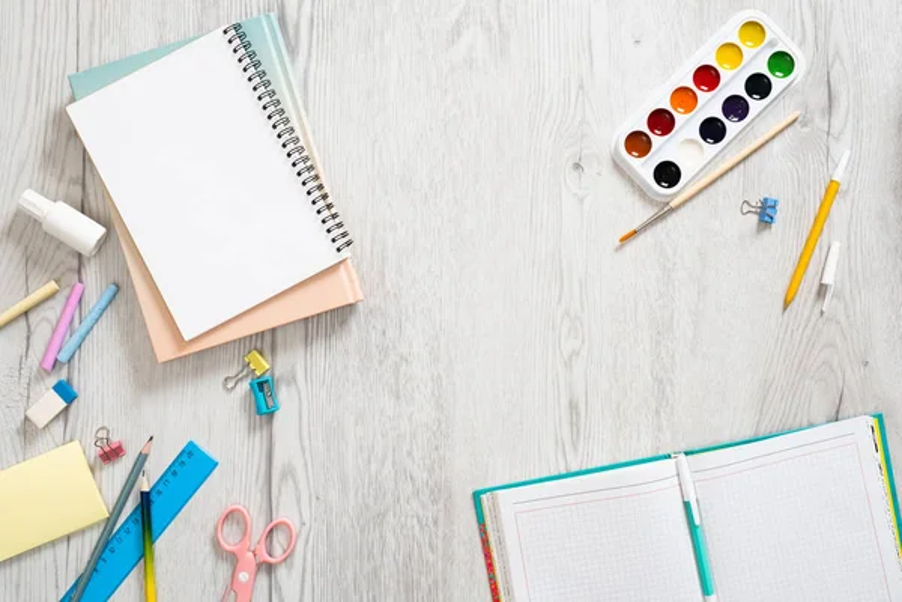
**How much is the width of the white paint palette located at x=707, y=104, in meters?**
It measures about 0.072 meters.

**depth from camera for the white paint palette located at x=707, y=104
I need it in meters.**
Around 1.095 meters.

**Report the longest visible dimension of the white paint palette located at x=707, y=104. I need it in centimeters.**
17.1 centimeters end to end.

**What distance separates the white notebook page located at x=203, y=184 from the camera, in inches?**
About 42.2 inches from the camera.

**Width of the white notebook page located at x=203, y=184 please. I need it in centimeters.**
It measures about 16.0 centimeters.

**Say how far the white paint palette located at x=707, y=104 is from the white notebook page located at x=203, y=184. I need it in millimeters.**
Around 414 millimeters.

